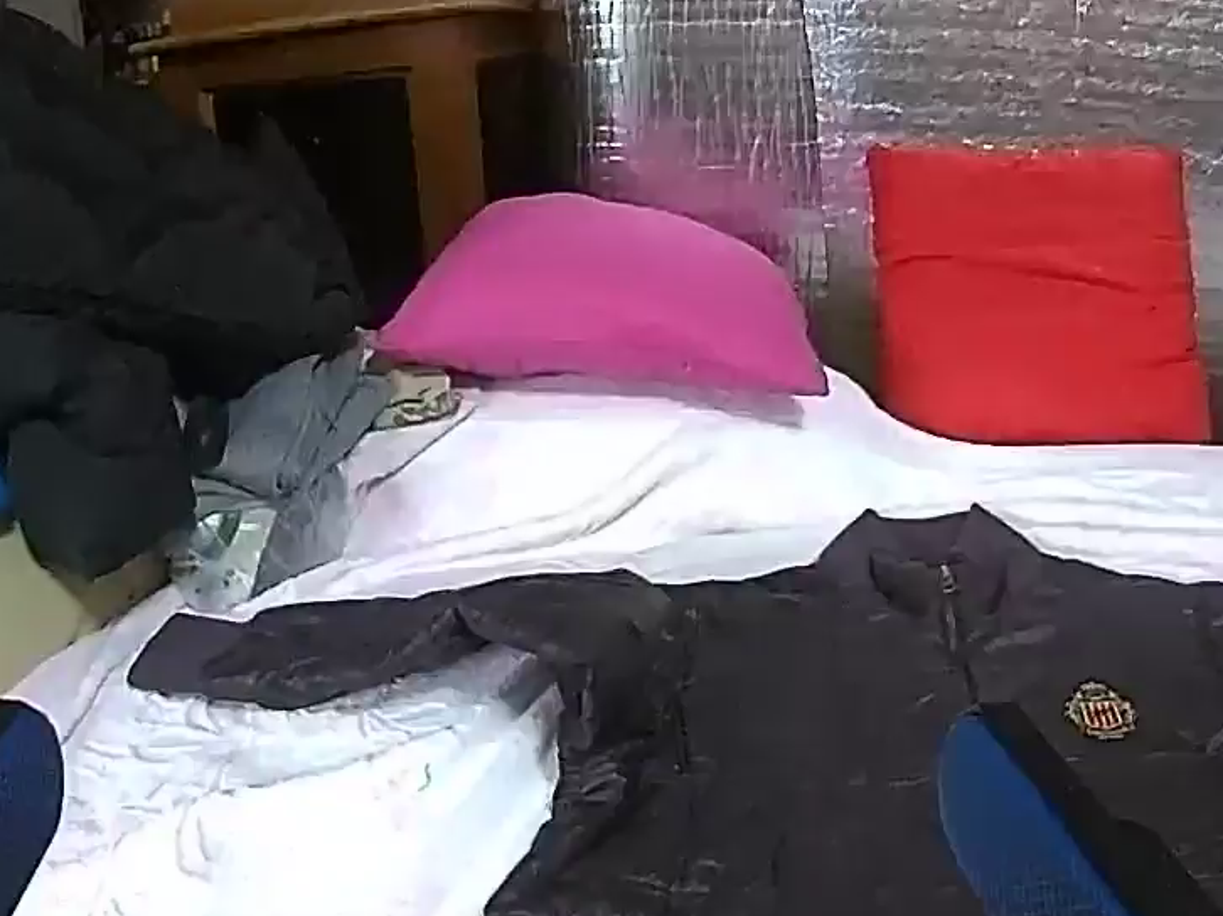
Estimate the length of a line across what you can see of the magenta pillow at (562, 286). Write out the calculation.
Real size ~ 36.3 cm
Endpoints: (423, 278), (797, 301)
Size in the image = sqrt((797 - 423)**2 + (301 - 278)**2) = 375 px
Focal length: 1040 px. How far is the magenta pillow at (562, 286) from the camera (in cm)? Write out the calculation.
Distance = focal length * real size / size in the image = 1040 * 36.3 / 375 = 100.7 cm
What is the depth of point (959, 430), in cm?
104.5
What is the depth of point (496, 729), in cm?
62.3
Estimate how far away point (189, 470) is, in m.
0.821
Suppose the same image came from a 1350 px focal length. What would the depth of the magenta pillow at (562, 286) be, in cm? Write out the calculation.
Distance = focal length * real size / size in the image = 1350 * 36.3 / 375 = 130.7 cm
